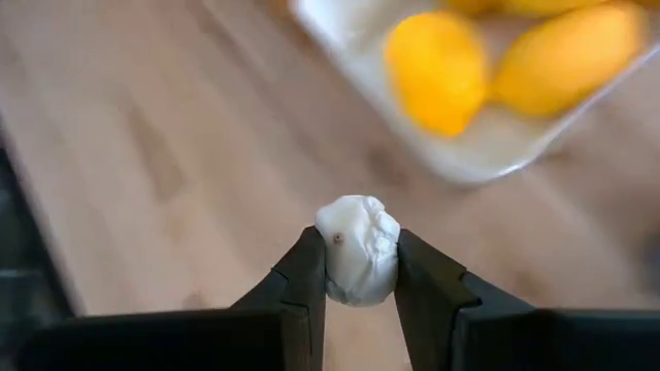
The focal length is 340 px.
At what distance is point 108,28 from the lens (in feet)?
1.016

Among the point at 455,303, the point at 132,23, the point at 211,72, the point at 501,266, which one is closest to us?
the point at 455,303

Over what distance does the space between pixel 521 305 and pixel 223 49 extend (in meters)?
0.278

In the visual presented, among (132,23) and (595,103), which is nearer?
(595,103)

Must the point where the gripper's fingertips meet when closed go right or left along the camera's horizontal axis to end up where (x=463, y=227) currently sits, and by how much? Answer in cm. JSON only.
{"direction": "right", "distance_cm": 6.5}

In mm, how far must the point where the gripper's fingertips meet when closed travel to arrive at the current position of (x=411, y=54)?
114

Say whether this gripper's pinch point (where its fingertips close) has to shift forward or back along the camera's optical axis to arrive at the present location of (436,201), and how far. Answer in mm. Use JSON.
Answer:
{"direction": "forward", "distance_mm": 99}

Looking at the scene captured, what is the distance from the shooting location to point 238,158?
9.80 inches

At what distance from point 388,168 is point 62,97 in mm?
311

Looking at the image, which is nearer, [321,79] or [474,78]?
[474,78]

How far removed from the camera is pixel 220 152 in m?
0.254

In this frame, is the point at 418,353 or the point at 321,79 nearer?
the point at 418,353

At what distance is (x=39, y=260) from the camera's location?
28.0 cm

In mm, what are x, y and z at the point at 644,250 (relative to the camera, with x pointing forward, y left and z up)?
(177, -162, -34)

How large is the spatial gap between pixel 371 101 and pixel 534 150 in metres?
0.106

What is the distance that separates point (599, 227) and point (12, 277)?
1.430ft

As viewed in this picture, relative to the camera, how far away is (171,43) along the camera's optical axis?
11.25 inches

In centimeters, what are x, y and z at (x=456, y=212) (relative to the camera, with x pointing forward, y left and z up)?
(20.4, -7.2, -1.6)

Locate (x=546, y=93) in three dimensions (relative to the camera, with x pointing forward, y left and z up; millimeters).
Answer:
(164, -102, 46)

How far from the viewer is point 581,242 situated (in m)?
0.185

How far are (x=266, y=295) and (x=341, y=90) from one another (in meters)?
0.195

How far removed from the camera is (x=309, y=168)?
233 millimetres

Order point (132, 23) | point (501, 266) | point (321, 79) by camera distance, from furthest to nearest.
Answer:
point (132, 23)
point (321, 79)
point (501, 266)

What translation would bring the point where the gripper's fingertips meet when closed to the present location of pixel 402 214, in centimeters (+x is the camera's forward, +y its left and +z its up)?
(10.3, -3.0, 0.1)

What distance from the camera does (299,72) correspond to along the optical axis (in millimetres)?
249

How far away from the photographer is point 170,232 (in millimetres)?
253

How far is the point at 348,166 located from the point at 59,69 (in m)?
0.304
